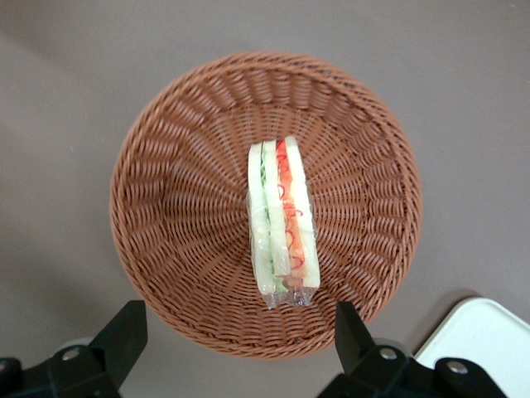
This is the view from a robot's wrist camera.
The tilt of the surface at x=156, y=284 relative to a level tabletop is 59°.
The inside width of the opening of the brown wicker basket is 0.274 metres.
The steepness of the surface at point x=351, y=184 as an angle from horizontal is 10°.
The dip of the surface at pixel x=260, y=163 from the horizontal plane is 54°.
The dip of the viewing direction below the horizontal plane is 83°.
